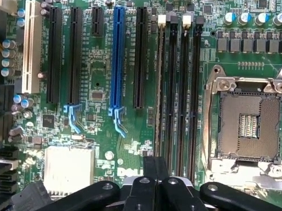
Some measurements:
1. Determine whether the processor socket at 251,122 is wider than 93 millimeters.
No.
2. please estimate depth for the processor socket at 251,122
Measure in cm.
19.4
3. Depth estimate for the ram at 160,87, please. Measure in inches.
7.9
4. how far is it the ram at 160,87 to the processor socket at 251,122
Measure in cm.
8.4
